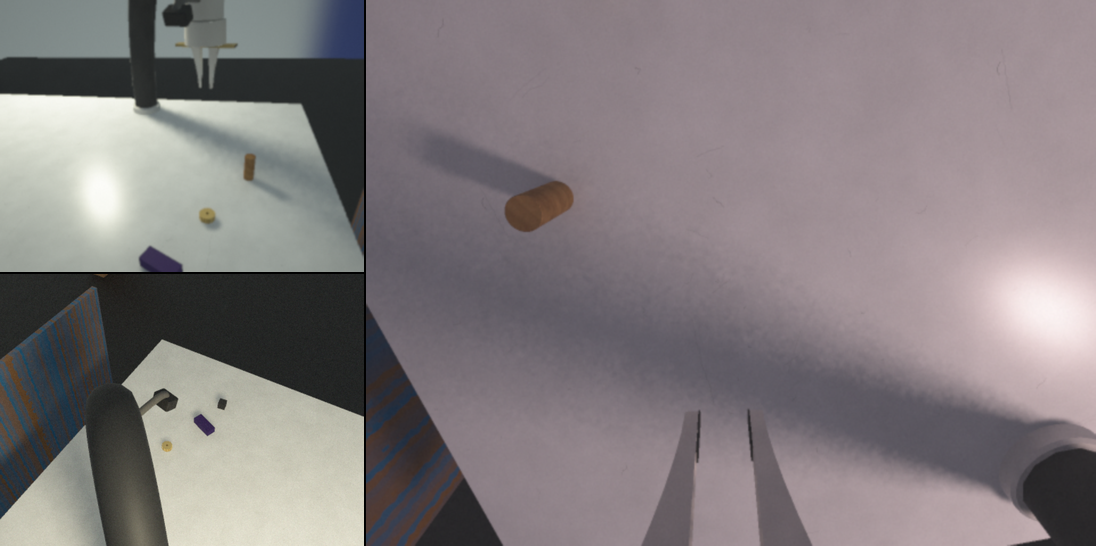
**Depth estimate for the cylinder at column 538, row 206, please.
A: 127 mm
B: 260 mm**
B: 260 mm

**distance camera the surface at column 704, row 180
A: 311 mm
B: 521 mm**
A: 311 mm

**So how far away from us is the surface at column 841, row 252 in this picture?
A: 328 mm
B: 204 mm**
A: 328 mm

